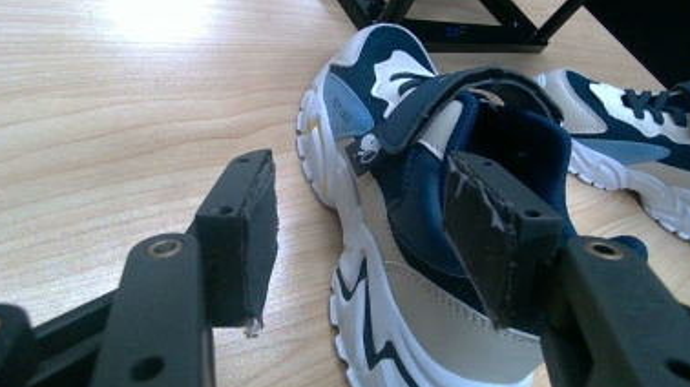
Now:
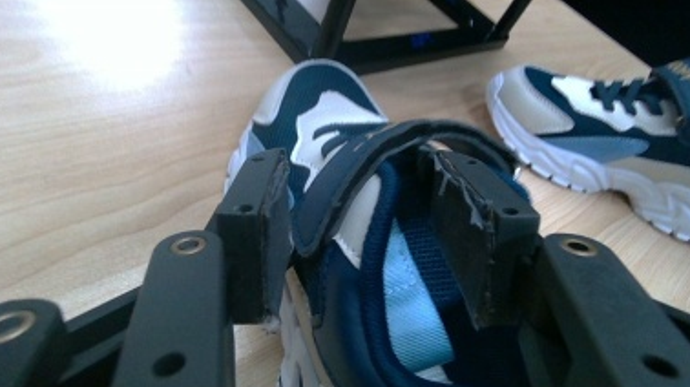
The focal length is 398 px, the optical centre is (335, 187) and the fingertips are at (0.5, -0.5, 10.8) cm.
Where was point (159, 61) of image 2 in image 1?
[245, 6]
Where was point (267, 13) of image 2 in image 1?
out of view
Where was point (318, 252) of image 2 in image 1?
[405, 150]
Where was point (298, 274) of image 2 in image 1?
[374, 177]
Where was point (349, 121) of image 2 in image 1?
[419, 73]
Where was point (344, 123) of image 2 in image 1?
[415, 73]
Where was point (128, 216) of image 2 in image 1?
[218, 125]
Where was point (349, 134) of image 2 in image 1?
[421, 80]
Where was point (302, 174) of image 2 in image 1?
[381, 105]
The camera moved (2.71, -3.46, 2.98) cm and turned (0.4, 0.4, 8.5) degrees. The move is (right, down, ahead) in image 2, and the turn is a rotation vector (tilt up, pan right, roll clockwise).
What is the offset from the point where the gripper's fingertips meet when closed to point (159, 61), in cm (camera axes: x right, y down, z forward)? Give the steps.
In image 1: (245, 6)
Lens distortion: small
With the camera's turn undone = (245, 6) rotated by (-0.4, -0.4, -8.5) degrees = (217, 24)
Parallax in x = 217 - 159 = 58 px
Pixels from centre = 217 - 335 = -118 px
Depth = (focal length * move right - pixels from centre * move ahead) / parallax = (398 * 2.71 - (-118) * 2.98) / 58 = (1078.58 - (-351.64)) / 58 = 1430.22 / 58 = 24.7 cm
Right of the camera = (x - centre x) * depth / focal length = (159 - 335) * 24.7 / 398 = -10.9 cm
Down from the camera = (y - centre y) * depth / focal length = (61 - 187) * 24.7 / 398 = -7.8 cm
From the fingertips = (right, down, depth) - fingertips = (-10.9, -7.8, 24.7) - (0.5, -0.5, 10.8) = (-11.4, -7.3, 13.9) cm
Between the fingers? no
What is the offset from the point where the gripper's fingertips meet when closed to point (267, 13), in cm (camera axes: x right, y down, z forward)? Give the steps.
In image 1: out of view, so can't triangulate
Estimated depth ~ 29.6 cm
Right of the camera ~ -5.1 cm
Down from the camera ~ -13.1 cm
From the fingertips = (right, down, depth) - fingertips = (-5.1, -13.1, 29.6) - (0.5, -0.5, 10.8) = (-5.6, -12.6, 18.8) cm
Between the fingers? no
